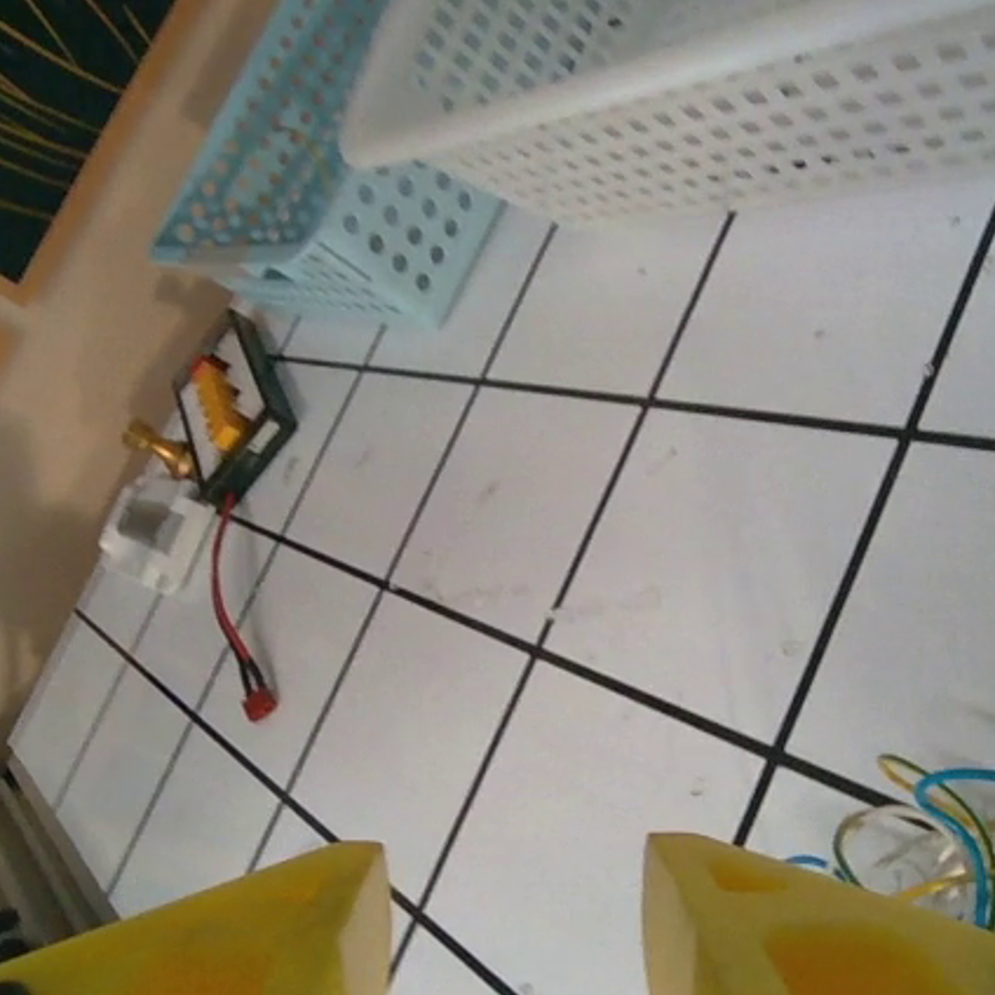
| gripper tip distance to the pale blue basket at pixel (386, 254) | 37.1 cm |
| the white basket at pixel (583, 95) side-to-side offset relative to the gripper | right 2.2 cm |
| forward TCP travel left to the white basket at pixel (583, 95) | 21.4 cm |
